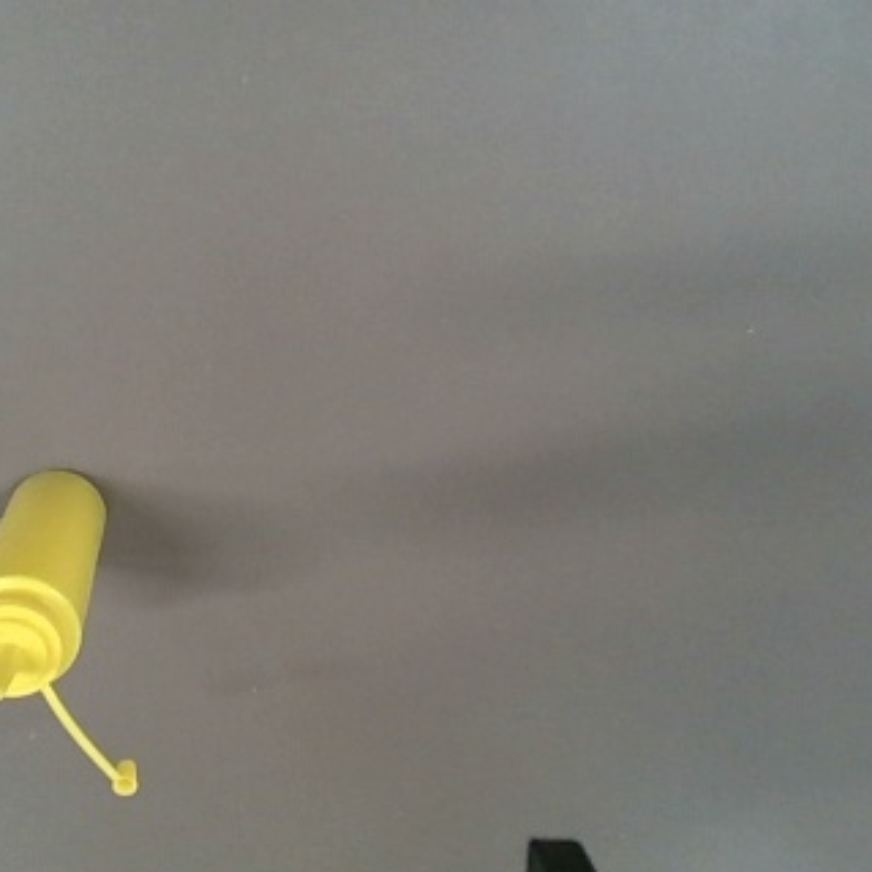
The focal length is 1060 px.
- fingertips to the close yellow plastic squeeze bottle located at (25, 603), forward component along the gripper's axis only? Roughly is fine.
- In the pointing direction, the distance still to close between the jaws and the close yellow plastic squeeze bottle located at (25, 603) is 21 centimetres.
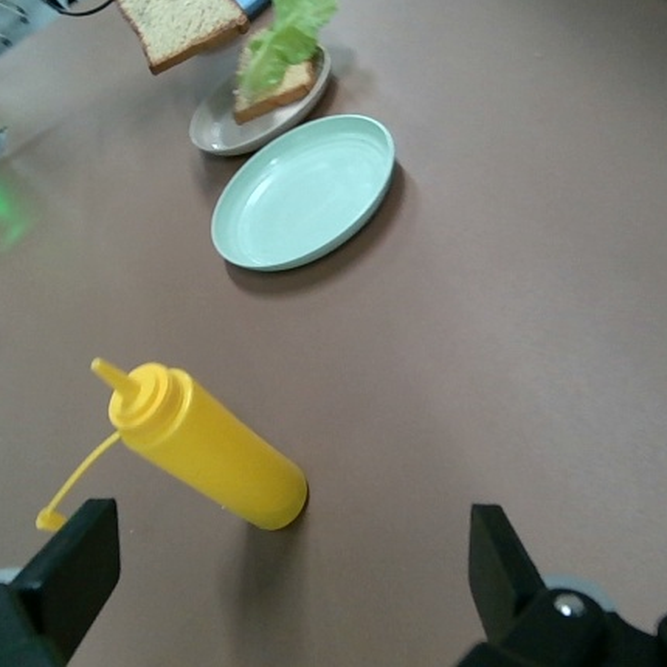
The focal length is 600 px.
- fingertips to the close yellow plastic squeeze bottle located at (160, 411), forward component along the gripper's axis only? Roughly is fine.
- In the pointing direction, the distance still to close between the jaws and the close yellow plastic squeeze bottle located at (160, 411) is 13 centimetres.
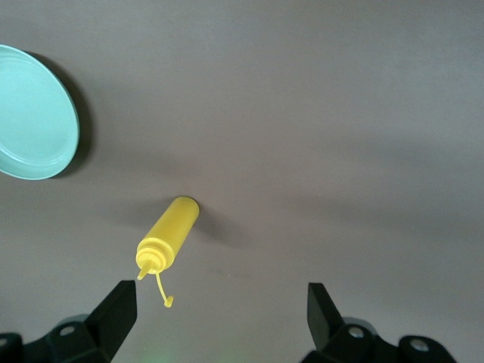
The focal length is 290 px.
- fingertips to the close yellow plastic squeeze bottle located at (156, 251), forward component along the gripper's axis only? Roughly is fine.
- In the pointing direction, the distance still to close between the jaws and the close yellow plastic squeeze bottle located at (156, 251) is 17 centimetres.
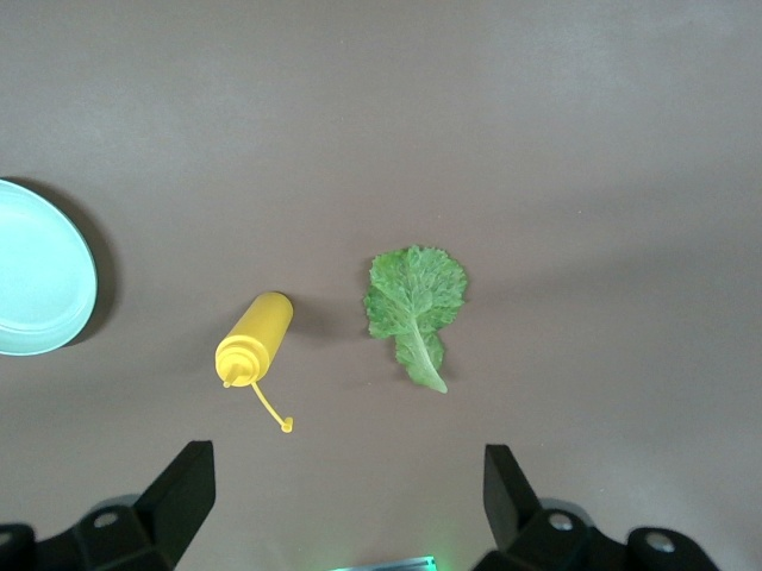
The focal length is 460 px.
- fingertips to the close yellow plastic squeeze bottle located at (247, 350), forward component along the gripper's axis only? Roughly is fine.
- In the pointing direction, the distance still to close between the jaws and the close yellow plastic squeeze bottle located at (247, 350) is 22 centimetres.
